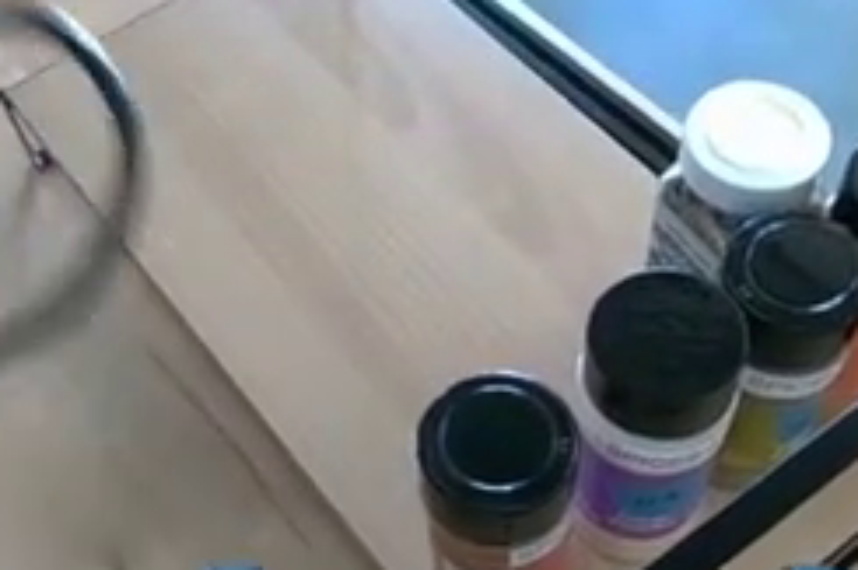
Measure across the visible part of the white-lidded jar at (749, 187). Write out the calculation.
Physical size: about 4.3 cm
Edges: (677, 162), (809, 209)
Size in the image = sqrt((809 - 677)^2 + (209 - 162)^2) = 140 px
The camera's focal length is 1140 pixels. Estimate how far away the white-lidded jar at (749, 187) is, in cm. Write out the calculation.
Depth = focal length * physical size / size in the image = 1140 * 4.3 / 140 = 35.0 cm
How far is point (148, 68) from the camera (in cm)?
53.8
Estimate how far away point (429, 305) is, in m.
0.462
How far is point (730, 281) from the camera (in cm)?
33.0
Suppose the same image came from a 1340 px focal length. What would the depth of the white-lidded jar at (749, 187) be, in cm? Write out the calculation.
Depth = focal length * physical size / size in the image = 1340 * 4.3 / 140 = 41.2 cm
